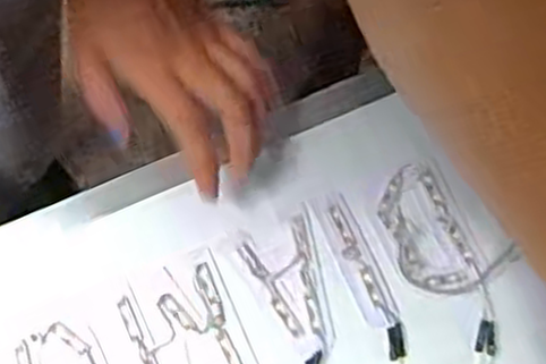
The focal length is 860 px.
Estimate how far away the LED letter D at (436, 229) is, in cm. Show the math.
Edge pixels: (397, 171), (458, 295)
Actual size: about 8.2 cm
Size in the image = sqrt((458 - 397)^2 + (295 - 171)^2) = 138 px
Distance = focal length * actual size / size in the image = 860 * 8.2 / 138 = 51.1 cm
